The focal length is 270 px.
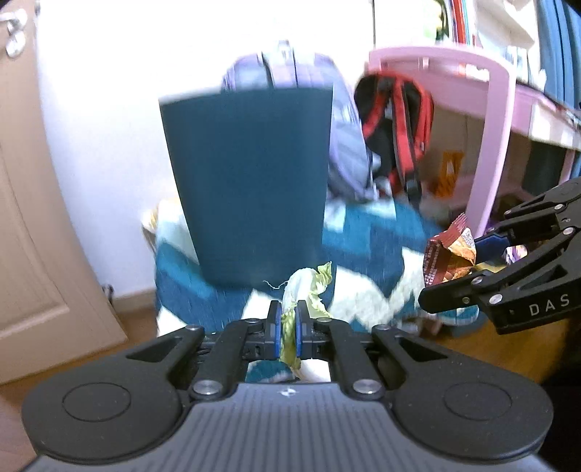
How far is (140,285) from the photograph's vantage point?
845 mm

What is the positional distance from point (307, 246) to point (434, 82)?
0.568 metres

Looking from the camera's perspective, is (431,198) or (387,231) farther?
(431,198)

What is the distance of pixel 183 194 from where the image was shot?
1.109 feet

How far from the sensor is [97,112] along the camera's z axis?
1.717 feet

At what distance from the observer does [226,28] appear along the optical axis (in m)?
0.542

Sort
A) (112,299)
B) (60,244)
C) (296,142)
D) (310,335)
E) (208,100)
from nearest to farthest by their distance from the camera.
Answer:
(310,335) < (208,100) < (296,142) < (60,244) < (112,299)

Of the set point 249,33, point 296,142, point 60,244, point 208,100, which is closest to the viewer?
point 208,100

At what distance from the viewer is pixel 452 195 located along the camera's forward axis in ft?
3.371

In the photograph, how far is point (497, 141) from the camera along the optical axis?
416 mm

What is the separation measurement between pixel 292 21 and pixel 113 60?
0.502 metres

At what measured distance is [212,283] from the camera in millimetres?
435

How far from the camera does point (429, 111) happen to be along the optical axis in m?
0.573

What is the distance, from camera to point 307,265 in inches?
16.53

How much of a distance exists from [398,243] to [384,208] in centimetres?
14.7

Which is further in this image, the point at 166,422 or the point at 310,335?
the point at 310,335

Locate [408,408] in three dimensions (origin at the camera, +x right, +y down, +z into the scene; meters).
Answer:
(0.027, 0.037, 0.048)

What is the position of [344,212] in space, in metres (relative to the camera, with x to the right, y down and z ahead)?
(0.134, -0.069, 0.629)

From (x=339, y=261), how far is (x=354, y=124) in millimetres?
380

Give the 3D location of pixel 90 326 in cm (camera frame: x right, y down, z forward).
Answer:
(-61.5, 26.5, 65.7)

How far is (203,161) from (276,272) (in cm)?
19.5

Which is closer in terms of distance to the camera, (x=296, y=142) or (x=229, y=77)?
(x=296, y=142)
